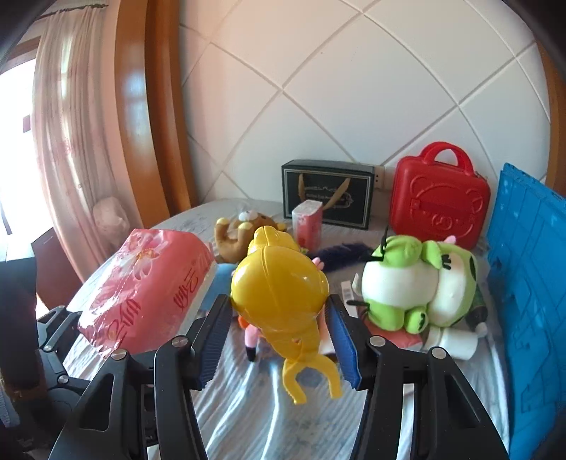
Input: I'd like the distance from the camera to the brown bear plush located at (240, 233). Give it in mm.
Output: Approximately 455 millimetres.
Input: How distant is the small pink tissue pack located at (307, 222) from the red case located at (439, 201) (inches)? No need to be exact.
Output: approx 14 inches
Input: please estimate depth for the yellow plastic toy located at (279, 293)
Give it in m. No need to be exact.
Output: Estimated at 0.11 metres.
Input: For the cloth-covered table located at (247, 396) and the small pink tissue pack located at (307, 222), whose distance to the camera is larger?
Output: Farther: the small pink tissue pack
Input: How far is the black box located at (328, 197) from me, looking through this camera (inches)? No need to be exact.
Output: 25 inches or so.
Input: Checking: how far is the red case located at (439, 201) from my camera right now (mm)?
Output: About 450 millimetres.
